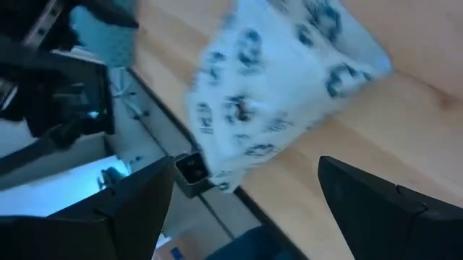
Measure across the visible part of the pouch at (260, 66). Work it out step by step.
Physical size ≈ 10.3 cm
Edge pixels: (224, 18), (307, 129)
Apparent size = √((307 - 224)² + (129 - 18)²) = 139 px
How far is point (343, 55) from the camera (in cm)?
11.7
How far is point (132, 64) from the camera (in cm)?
43.4
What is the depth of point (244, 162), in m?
0.20
